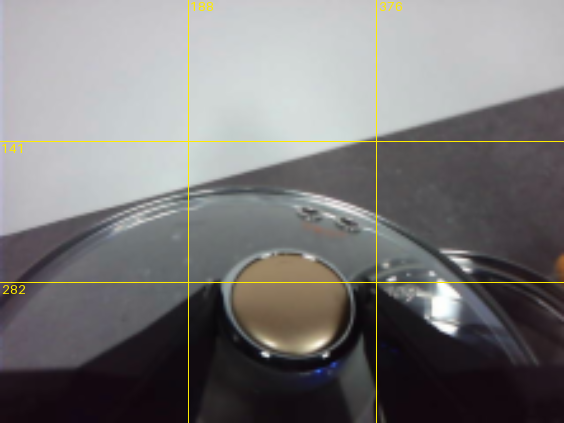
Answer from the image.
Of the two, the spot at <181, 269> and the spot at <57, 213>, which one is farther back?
the spot at <57, 213>
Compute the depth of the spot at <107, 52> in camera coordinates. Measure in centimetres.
about 61.6 centimeters
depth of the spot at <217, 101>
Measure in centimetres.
about 70.9 centimeters
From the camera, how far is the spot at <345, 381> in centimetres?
about 13.4 centimeters
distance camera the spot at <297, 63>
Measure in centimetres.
about 70.1 centimeters
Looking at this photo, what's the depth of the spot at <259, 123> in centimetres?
about 75.6 centimeters
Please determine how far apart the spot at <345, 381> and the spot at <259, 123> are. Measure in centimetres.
about 66.5 centimeters
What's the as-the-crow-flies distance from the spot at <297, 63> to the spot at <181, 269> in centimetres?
about 59.8 centimeters
